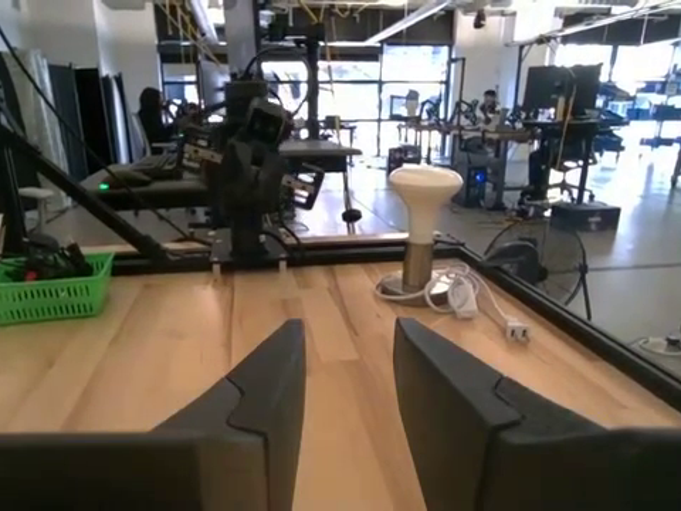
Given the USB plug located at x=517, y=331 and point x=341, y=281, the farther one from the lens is point x=341, y=281.
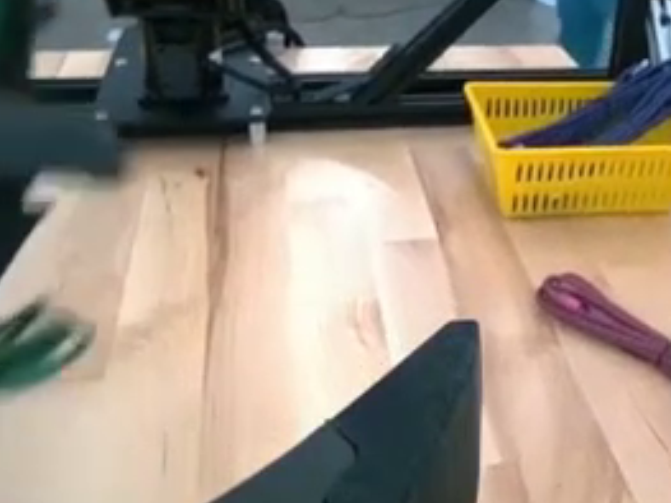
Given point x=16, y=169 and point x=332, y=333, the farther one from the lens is point x=332, y=333.
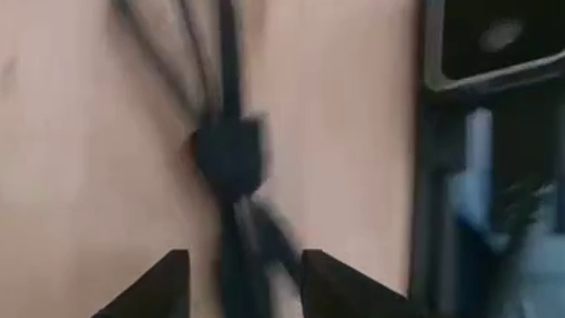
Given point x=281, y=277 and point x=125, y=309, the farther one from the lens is point x=281, y=277.
